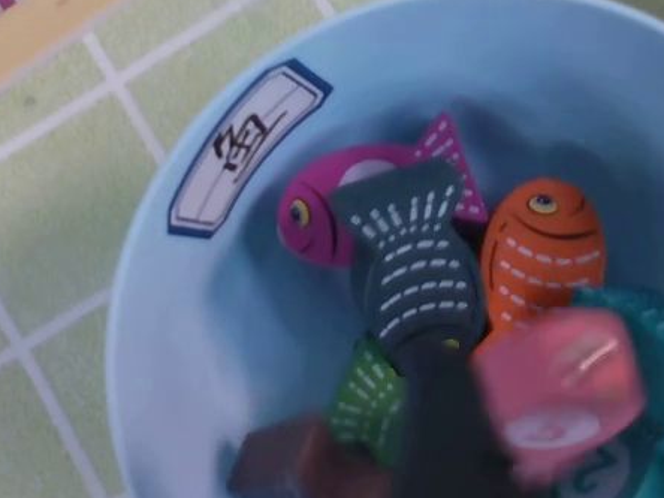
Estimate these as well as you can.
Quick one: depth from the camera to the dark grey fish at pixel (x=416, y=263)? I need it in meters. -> 0.169 metres
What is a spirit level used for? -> It is used to check whether a surface is level or upright.
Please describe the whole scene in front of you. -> A light blue bowl with a handwritten label sits on a green surface patterned with pale crossing lines. Inside it are toy fish in magenta, dark grey, orange and green, several marked with white dashes. Blurry dark shapes and a pink object appear in the lower part of the view.
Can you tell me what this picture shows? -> It shows colourful toy fish piled in a pale blue bowl, with a blurry pink object and dark shapes close to the camera.
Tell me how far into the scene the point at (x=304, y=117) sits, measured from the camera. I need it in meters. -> 0.174 metres
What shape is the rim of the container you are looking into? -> Round and curved
